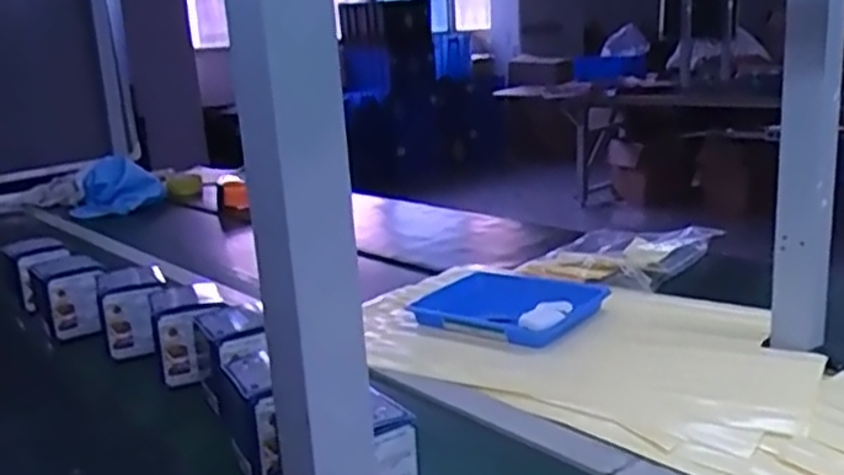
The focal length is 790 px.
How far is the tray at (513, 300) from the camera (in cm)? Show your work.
Edge pixels: (408, 308), (609, 289)
Actual size ≈ 26.3 cm
Apparent size = √((609 - 408)² + (308 - 289)²) = 202 px
Depth = focal length × actual size / apparent size = 790 × 26.3 / 202 = 102.9 cm
